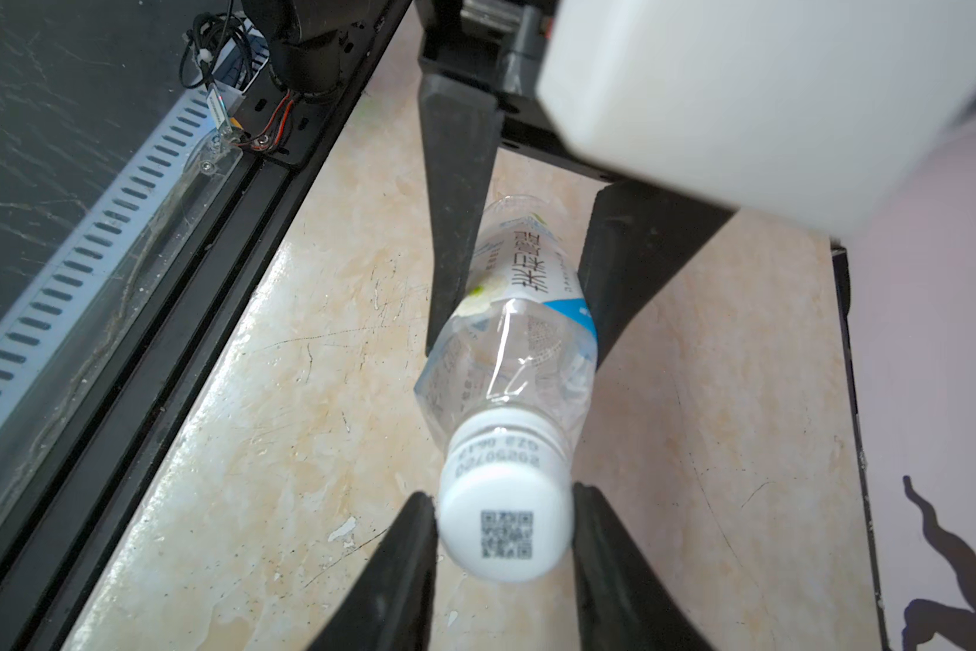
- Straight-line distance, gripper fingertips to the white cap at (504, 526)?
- 13 mm.
